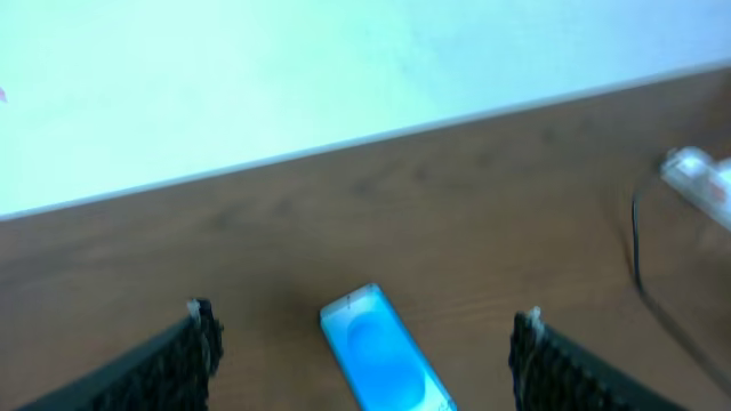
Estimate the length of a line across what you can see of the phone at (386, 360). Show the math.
Real span ≈ 7.6 cm
Opposite edges: (350, 384), (415, 342)
Span in pixels = √((415 - 350)² + (384 - 342)²) = 77 px
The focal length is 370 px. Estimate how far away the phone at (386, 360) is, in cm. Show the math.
Distance from the camera = focal length · real span / span in pixels = 370 · 7.6 / 77 = 36.5 cm
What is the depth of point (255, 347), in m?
0.38
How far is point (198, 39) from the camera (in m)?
0.42
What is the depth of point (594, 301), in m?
0.41
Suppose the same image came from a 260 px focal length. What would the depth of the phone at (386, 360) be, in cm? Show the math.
Distance from the camera = focal length · real span / span in pixels = 260 · 7.6 / 77 = 25.7 cm
